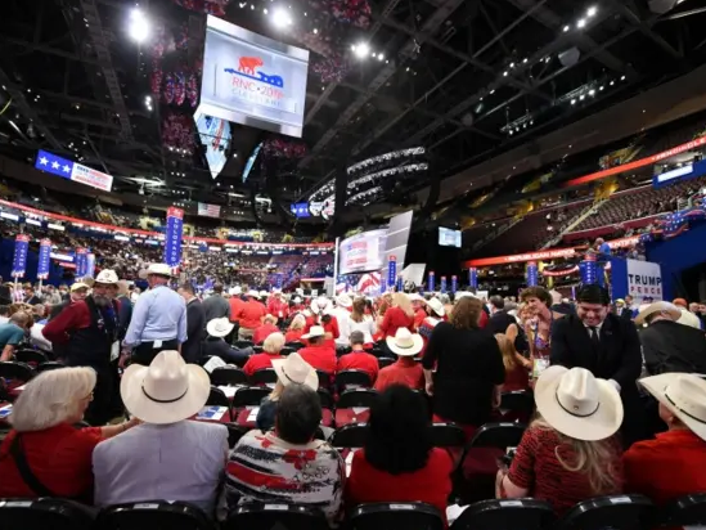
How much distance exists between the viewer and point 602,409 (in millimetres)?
1833

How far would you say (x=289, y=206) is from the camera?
97.0 feet

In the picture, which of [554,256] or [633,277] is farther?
[554,256]

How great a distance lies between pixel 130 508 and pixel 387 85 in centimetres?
1449

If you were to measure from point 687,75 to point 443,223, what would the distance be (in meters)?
15.4

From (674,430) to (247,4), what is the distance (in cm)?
1114

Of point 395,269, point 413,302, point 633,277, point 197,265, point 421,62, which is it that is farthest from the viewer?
point 197,265

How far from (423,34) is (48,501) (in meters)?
11.4

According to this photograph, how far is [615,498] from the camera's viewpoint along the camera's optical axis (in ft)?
5.30

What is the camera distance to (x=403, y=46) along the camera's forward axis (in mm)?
11233

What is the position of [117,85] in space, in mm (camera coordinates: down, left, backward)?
(-5408, 7104, -12543)

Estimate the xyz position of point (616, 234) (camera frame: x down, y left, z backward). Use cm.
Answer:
(-142, -1240, -2018)

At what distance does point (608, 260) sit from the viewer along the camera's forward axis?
35.7ft

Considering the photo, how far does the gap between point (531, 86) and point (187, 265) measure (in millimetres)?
30994

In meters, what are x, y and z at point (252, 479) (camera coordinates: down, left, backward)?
(0.89, 0.42, -1.72)

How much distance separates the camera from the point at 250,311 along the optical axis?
879 cm

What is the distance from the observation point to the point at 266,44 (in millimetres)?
9029

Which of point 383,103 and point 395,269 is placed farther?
point 395,269

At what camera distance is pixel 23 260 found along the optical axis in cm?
1657

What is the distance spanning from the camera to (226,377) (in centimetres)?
433

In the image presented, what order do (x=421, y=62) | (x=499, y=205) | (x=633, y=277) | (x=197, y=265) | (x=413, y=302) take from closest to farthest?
(x=413, y=302) < (x=633, y=277) < (x=421, y=62) < (x=499, y=205) < (x=197, y=265)

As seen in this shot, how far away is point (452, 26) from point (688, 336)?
974 centimetres

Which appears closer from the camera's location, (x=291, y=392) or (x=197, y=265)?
(x=291, y=392)
